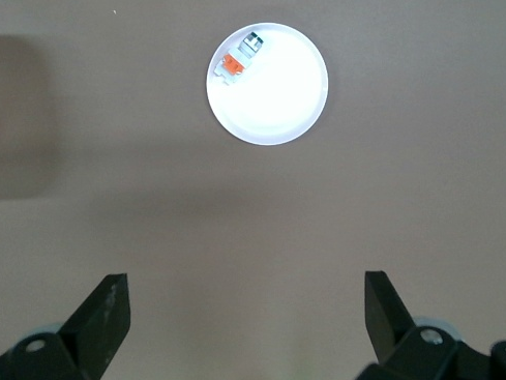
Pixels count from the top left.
### will need to grip the pink plate, how wide is it
Give it in inches.
The physical width of the pink plate comes out to 7.4 inches.

### From this vantage point, how far off is the pink plate? Give it in inches.
The camera sees the pink plate at a depth of 24.7 inches.

### depth of the table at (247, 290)
Give it in inches.
The distance between the lens and the table is 26.3 inches.

